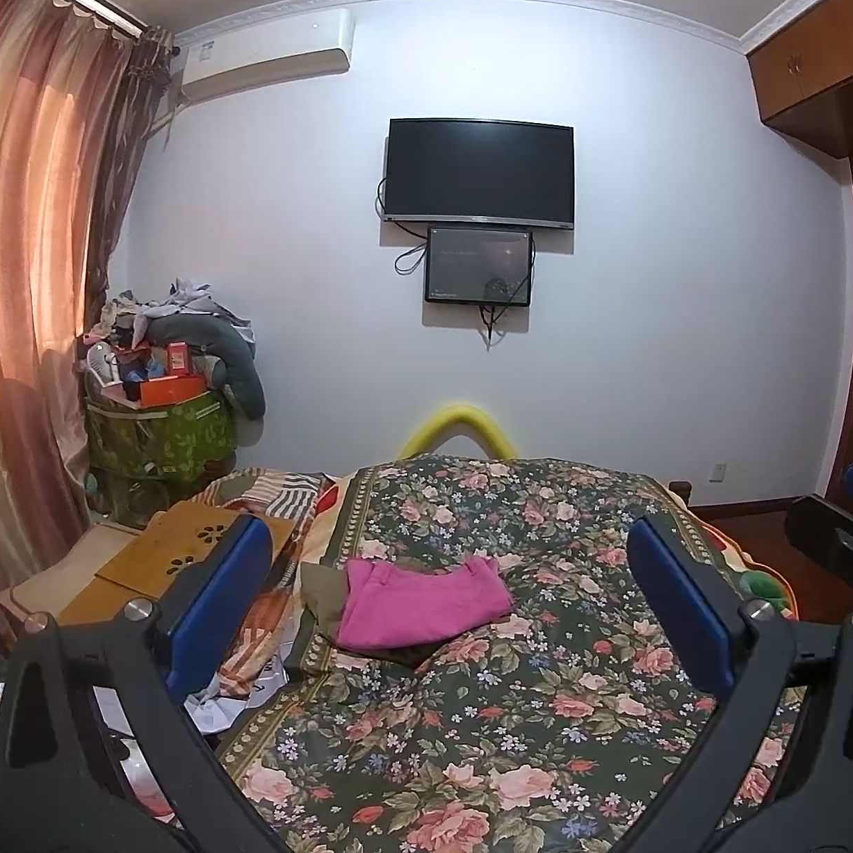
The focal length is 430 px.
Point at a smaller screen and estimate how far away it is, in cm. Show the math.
Location: (478, 265)
Endpoints: (426, 264), (530, 269)
Size in the image = sqrt((530 - 426)^2 + (269 - 264)^2) = 104 px
True size: about 39.0 cm
Depth = focal length * true size / size in the image = 430 * 39.0 / 104 = 161.2 cm
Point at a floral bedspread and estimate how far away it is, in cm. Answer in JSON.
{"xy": [518, 715], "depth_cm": 35.2}
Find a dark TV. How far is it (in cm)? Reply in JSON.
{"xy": [478, 172], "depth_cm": 146.7}
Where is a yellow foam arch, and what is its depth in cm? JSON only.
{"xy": [457, 425], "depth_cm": 173.7}
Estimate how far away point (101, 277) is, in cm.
142.7
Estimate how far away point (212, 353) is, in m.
1.511
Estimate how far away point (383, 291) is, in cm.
165.1
